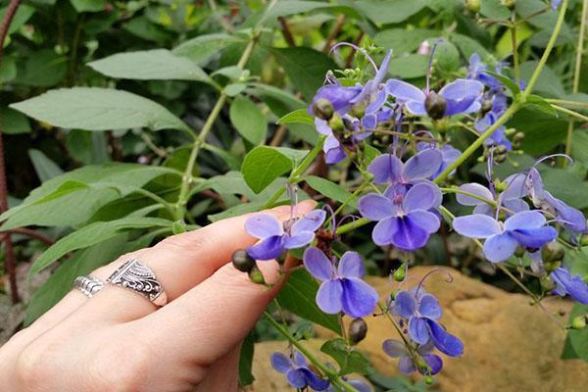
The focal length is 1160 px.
Does the blue flower petal at (x=358, y=297) surpass 3 centimetres in width? Reply YES or NO.
=> NO.
